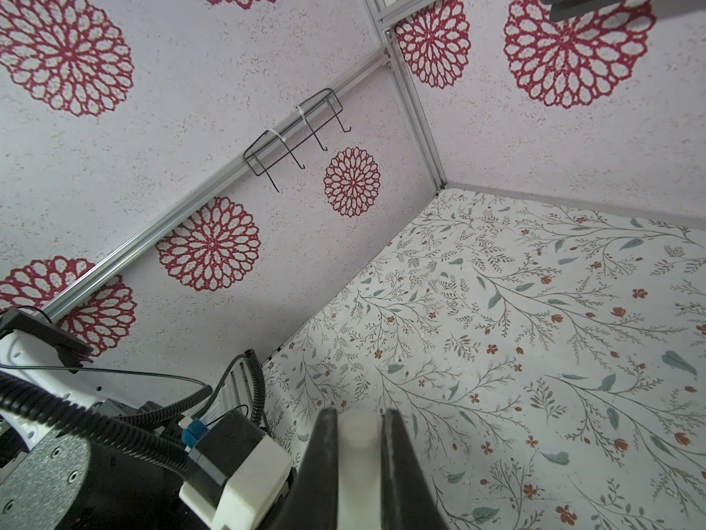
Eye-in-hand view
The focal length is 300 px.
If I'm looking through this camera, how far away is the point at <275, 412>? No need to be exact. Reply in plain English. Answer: From the viewpoint of this photo, the point at <275, 412> is 62 cm away.
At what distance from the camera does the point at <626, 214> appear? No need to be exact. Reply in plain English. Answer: The point at <626, 214> lies at roughly 50 cm from the camera.
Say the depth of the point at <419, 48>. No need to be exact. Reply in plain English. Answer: Seen from the camera, the point at <419, 48> lies at a depth of 66 cm.
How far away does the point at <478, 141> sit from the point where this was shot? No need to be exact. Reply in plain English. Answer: Measured from the camera, the point at <478, 141> is 70 cm away.
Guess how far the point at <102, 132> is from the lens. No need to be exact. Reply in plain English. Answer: The camera is separated from the point at <102, 132> by 53 cm.
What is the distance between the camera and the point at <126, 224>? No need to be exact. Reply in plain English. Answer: The camera is separated from the point at <126, 224> by 58 cm.
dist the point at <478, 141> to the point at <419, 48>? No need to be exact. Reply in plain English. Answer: The segment joining the point at <478, 141> and the point at <419, 48> has a length of 24 cm.
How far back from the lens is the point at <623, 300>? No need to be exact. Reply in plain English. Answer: As far as I can tell, the point at <623, 300> is 42 cm from the camera.
